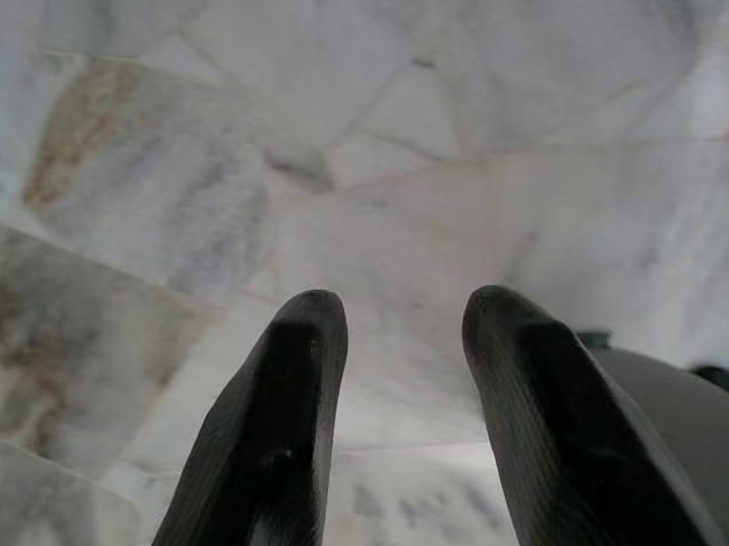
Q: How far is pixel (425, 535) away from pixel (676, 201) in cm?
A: 58.2 cm.
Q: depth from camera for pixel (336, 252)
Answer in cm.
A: 69.8 cm.
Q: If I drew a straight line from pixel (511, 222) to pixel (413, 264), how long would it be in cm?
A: 15.2 cm.
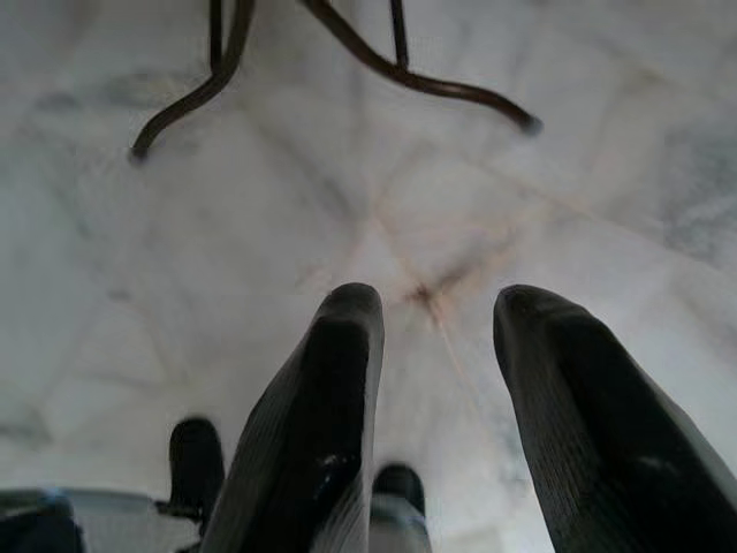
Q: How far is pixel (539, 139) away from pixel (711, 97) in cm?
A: 33.3 cm.
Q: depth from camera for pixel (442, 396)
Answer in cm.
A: 63.8 cm.
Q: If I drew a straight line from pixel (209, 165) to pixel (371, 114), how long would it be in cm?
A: 29.5 cm.
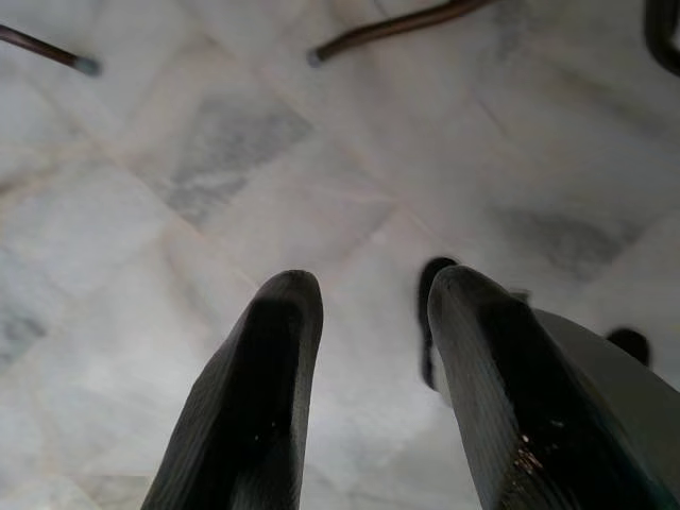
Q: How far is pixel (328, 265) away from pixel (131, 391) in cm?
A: 39.2 cm.
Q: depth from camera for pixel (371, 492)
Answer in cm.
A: 66.7 cm.
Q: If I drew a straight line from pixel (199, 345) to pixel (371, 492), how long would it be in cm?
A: 35.5 cm.
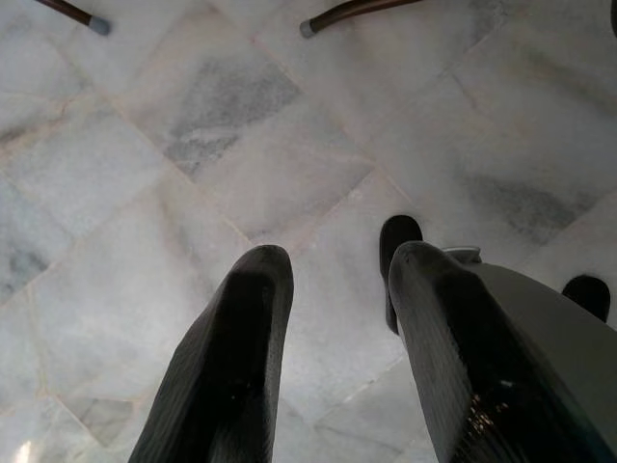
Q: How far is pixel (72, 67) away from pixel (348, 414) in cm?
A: 80.0 cm.
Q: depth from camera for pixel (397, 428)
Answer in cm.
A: 66.0 cm.
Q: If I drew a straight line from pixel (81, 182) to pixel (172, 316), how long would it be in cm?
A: 29.9 cm.
